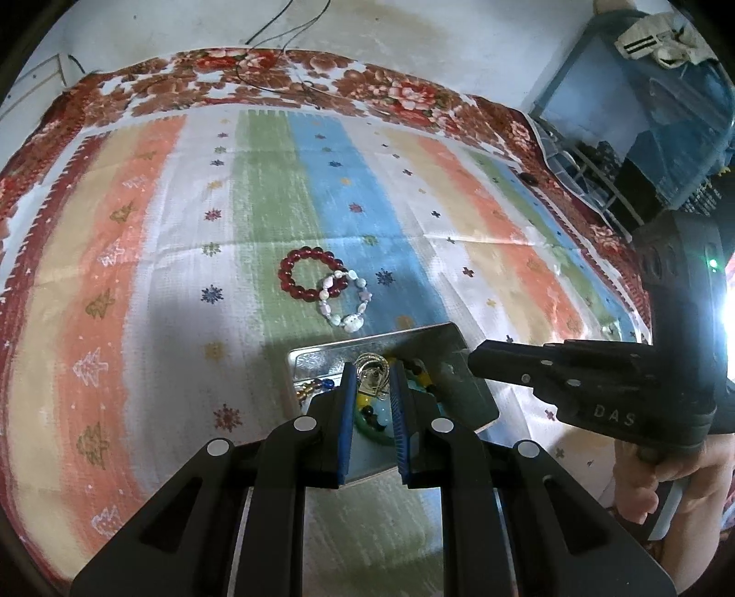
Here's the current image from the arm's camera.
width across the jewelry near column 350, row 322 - 0.052 m
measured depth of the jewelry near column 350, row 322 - 0.276 m
